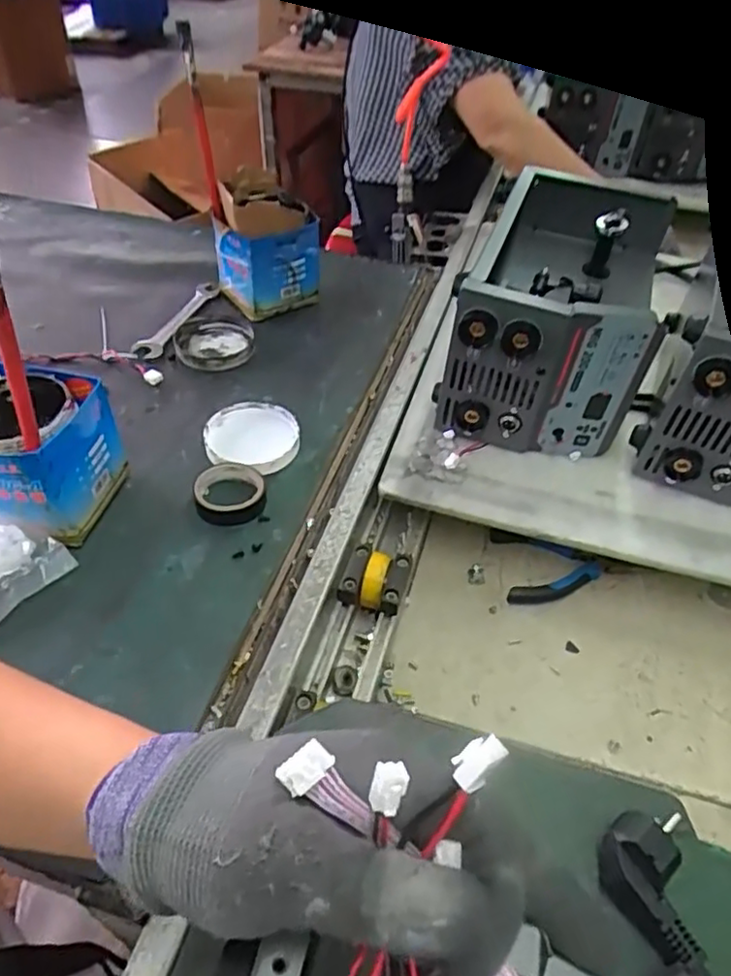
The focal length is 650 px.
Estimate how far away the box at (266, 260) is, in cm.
74.6
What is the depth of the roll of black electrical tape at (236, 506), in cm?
54.7
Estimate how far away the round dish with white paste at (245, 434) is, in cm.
60.3
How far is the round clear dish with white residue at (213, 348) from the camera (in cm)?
71.4
